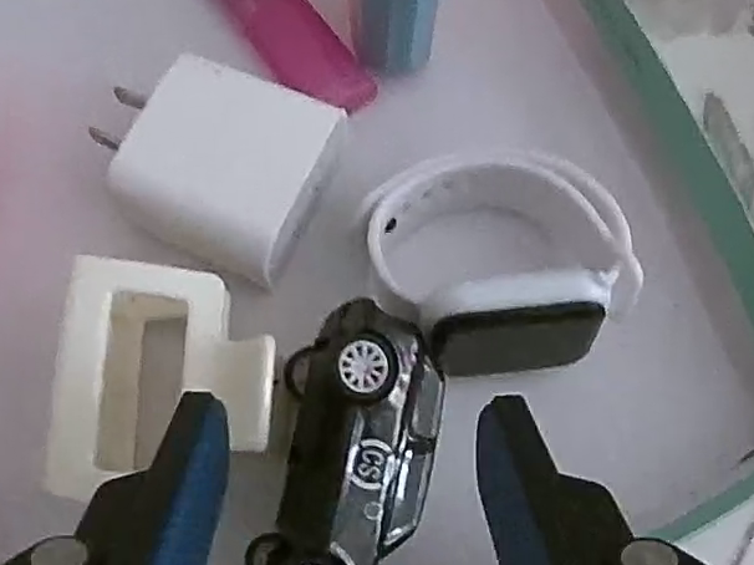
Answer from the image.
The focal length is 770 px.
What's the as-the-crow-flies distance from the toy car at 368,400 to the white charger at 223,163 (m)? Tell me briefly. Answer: Just about 0.060 m.
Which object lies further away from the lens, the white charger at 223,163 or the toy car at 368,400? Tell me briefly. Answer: The white charger is the farther one.
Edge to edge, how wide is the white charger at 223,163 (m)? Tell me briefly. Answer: I'd put it at 0.045 m.
